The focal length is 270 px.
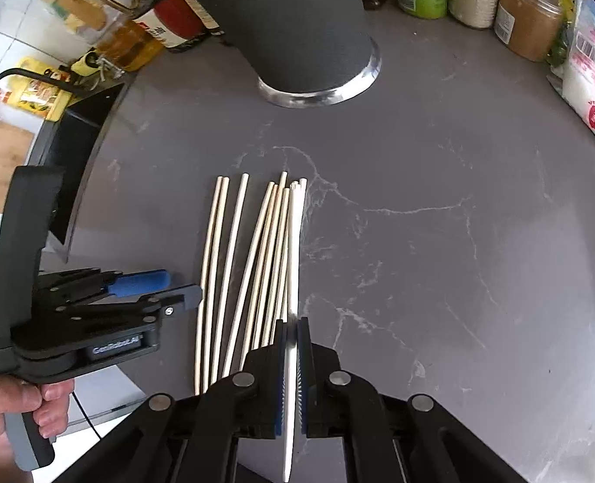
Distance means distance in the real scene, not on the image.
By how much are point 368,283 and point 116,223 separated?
0.28m

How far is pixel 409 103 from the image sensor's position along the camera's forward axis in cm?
17.3

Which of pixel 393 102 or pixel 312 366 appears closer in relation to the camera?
pixel 312 366

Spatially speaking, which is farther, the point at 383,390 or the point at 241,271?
the point at 241,271

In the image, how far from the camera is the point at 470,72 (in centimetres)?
15.8

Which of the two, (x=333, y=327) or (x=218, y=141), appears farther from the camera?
(x=218, y=141)

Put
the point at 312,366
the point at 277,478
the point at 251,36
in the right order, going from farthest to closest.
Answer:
1. the point at 277,478
2. the point at 251,36
3. the point at 312,366

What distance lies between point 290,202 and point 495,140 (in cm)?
16.4

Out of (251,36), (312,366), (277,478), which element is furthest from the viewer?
(277,478)

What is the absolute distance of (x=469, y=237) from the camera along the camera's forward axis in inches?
5.85

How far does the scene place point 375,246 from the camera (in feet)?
0.55

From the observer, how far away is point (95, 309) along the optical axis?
11.3 centimetres

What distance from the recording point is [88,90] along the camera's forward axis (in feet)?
1.33

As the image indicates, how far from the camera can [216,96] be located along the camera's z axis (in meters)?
0.24

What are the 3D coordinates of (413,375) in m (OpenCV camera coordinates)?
(0.077, 0.086, 0.147)

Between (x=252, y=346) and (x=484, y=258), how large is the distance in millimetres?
173

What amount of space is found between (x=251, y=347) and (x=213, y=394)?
122 mm

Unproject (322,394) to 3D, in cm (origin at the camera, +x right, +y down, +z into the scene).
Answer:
(0.8, 4.5, 7.0)

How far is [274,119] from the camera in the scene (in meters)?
0.21

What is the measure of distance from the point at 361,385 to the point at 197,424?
4.9 cm

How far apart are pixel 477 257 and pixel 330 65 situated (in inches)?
6.48

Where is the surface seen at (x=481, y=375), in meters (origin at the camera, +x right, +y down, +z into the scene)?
(0.125, 0.086, 0.131)

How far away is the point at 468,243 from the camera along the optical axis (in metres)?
0.15
